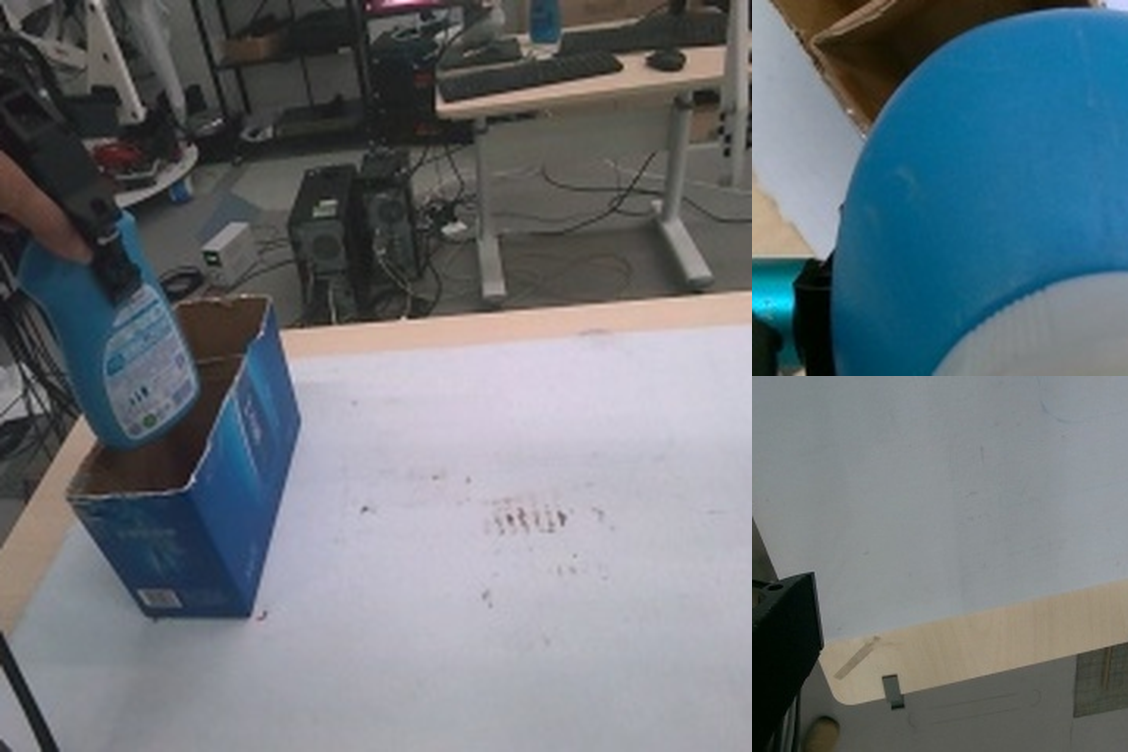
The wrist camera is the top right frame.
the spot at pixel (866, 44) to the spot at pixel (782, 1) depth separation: 0.082 meters
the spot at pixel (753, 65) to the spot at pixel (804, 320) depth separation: 0.297 meters
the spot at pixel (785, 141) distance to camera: 0.405 meters
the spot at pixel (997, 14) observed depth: 0.358 meters
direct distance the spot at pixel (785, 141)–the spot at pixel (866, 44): 0.136 meters
